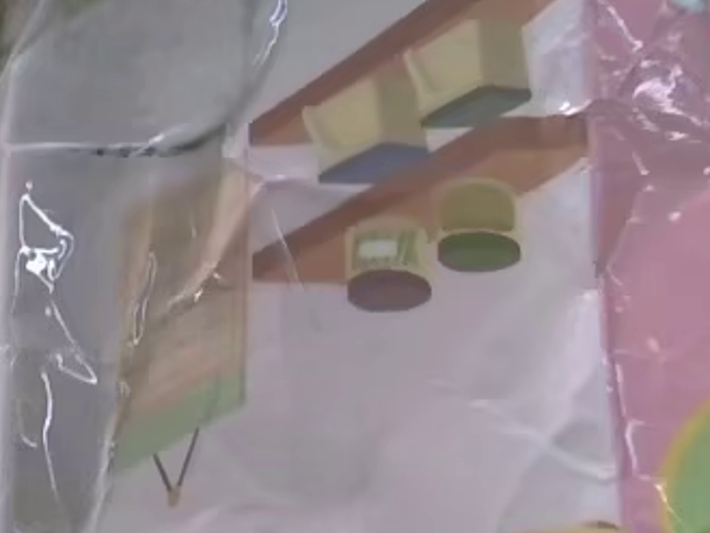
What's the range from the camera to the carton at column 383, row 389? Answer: 6.8 cm
